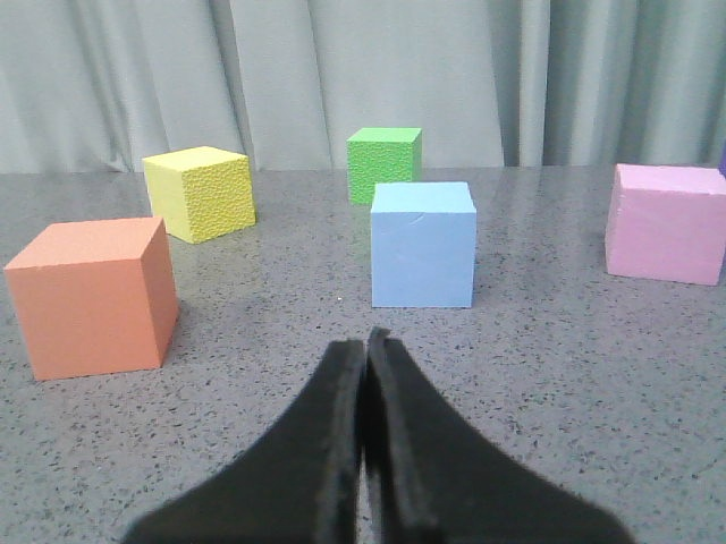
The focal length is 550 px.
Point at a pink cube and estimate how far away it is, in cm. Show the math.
Pixel: (666, 220)
Edges: (661, 278), (673, 167)
Span in pixels = √((673 − 661)² + (278 − 167)²) = 112 px
Actual span ≈ 7.6 cm
Distance = focal length × actual span ÷ span in pixels = 550 × 7.6 ÷ 112 = 37.3 cm
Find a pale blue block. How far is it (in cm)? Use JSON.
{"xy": [422, 221], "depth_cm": 31.2}
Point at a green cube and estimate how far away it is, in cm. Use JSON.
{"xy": [381, 153], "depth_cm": 49.5}
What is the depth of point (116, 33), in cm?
60.6
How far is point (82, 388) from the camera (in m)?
0.27
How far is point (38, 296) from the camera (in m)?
0.26
